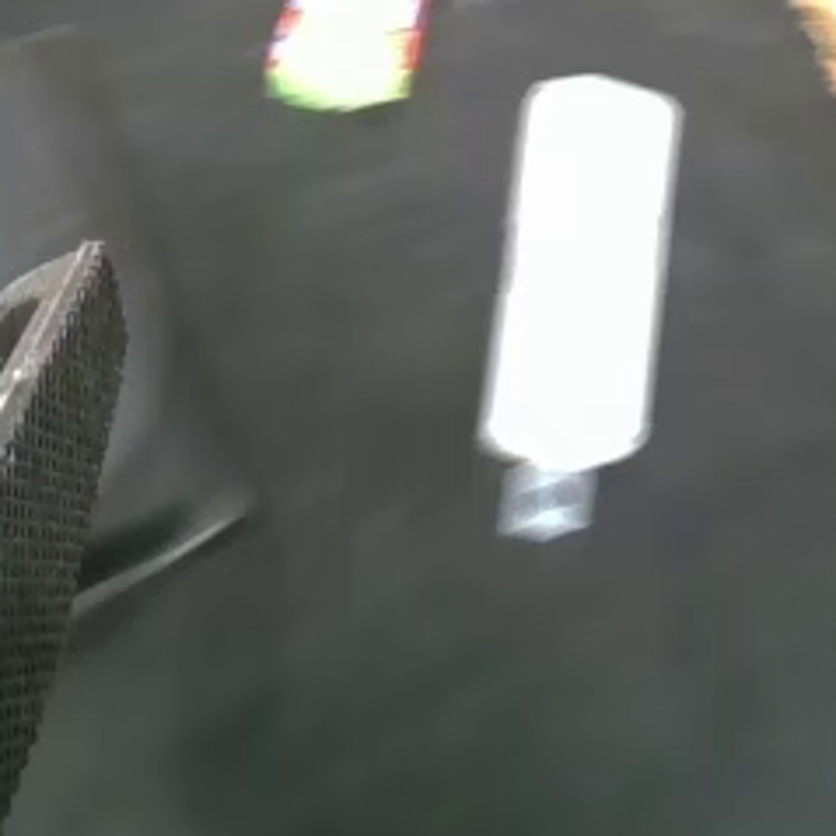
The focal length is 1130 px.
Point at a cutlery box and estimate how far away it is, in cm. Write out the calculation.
Location: (582, 264)
Edge pixels: (499, 300), (662, 318)
Size in the image = sqrt((662 - 499)^2 + (318 - 300)^2) = 164 px
Real size: about 5.1 cm
Distance = focal length * real size / size in the image = 1130 * 5.1 / 164 = 35.1 cm
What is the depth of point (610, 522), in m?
0.31
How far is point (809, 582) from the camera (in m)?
0.31
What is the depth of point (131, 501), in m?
0.28
